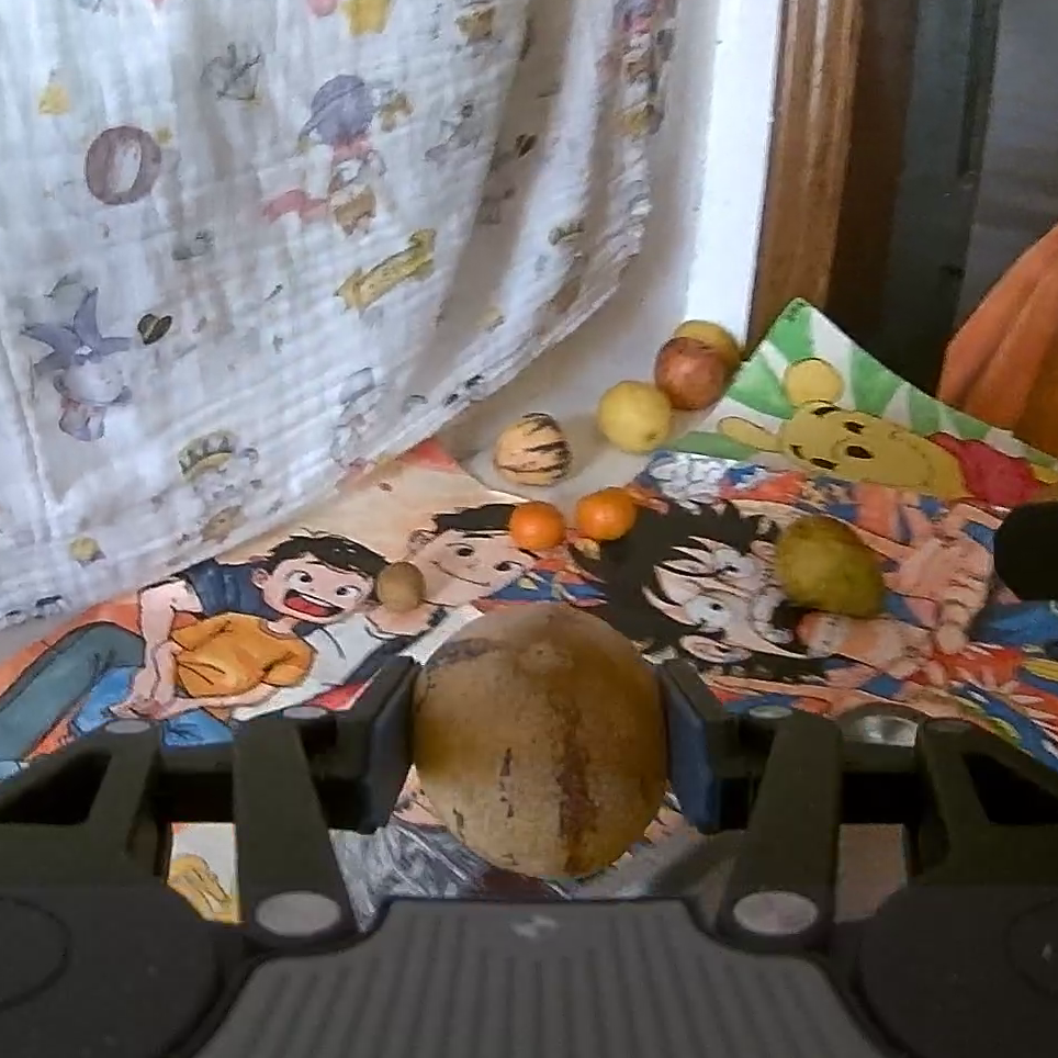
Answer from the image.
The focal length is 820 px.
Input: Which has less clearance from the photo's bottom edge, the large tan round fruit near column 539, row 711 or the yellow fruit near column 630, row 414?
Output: the large tan round fruit
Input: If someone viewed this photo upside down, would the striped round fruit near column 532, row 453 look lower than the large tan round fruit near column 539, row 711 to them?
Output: yes
